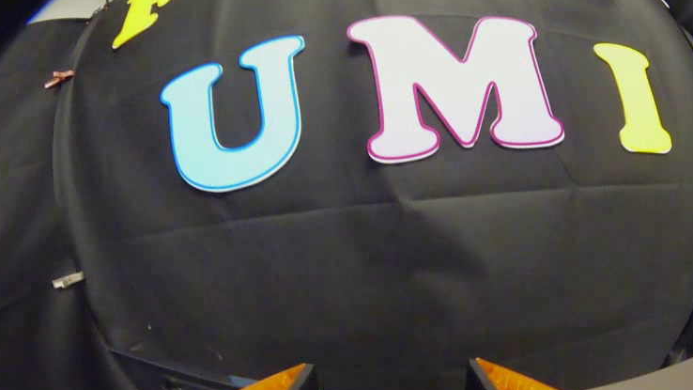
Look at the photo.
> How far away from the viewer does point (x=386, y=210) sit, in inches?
Maybe 19.5 inches.
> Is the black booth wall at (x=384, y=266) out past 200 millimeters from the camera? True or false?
True
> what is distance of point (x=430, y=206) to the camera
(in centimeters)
Roughly 48.4 centimeters from the viewpoint.
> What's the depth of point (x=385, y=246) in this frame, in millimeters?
Approximately 499 millimeters.
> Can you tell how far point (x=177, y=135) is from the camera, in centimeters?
The depth is 54.7 centimeters.
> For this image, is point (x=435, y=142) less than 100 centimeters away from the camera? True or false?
True
